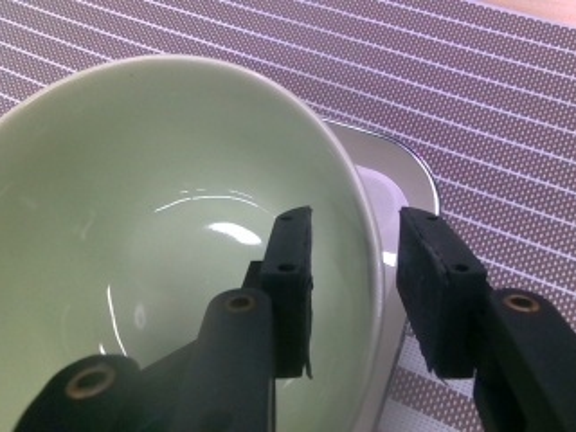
The pale green bowl at (121, 224) and the spot at pixel (409, 279): which of them is farther from the lens? Answer: pale green bowl at (121, 224)
Is the spot at pixel (0, 206) or is the spot at pixel (330, 117) the farther one from the camera? Answer: spot at pixel (330, 117)
Compute the depth of the small square white plate at (391, 180) in camera coordinates. Use inches. Just the number. Answer: 6.1
Checking: how far is the spot at pixel (474, 346) from my camera right now, in inches? Just the number. Answer: 2.8
Along the viewing direction, how far away is the spot at pixel (135, 231), in inches? Just the number. Answer: 6.0
Quick one: depth of the spot at pixel (171, 270), in inches? Just the number. Answer: 6.2
How far is the pale green bowl at (121, 224) located from the small square white plate at (391, 180), in inches? Just the number. Answer: 4.1
